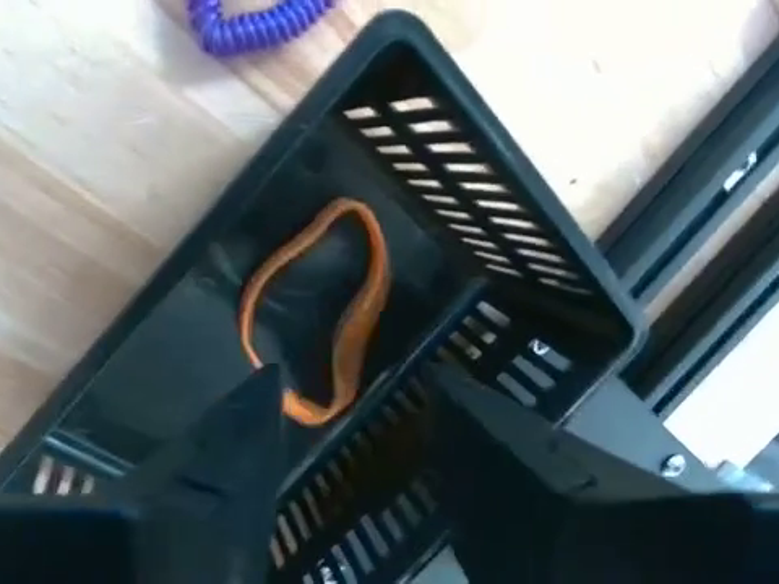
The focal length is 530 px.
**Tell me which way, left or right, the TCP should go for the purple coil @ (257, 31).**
left

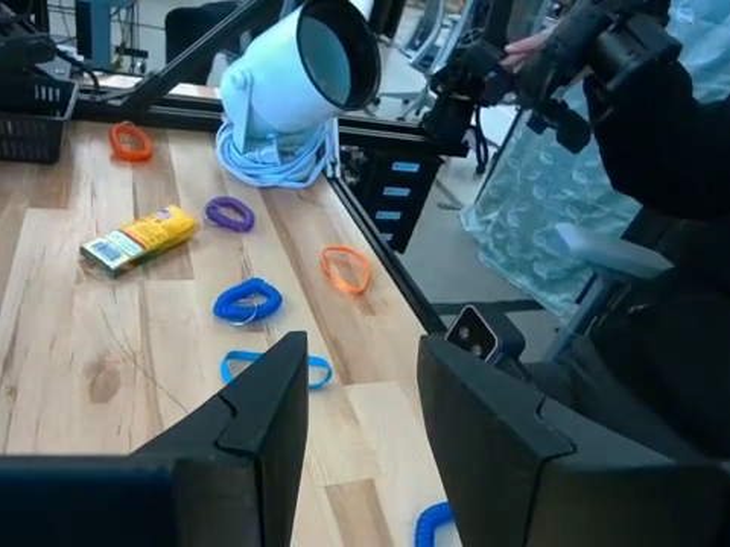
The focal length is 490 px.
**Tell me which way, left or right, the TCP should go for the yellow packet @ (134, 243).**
left

